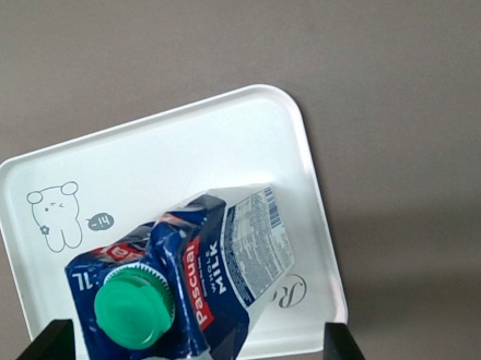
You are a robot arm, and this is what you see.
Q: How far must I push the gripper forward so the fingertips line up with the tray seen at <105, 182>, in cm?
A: Approx. 23.2 cm.
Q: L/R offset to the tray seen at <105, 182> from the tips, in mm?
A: Approximately 103 mm left.
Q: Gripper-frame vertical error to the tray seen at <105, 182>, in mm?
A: It's 30 mm up in the gripper's frame.
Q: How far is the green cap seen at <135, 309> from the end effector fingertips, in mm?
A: About 28 mm.
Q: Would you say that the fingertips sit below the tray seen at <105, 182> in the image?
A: Yes.
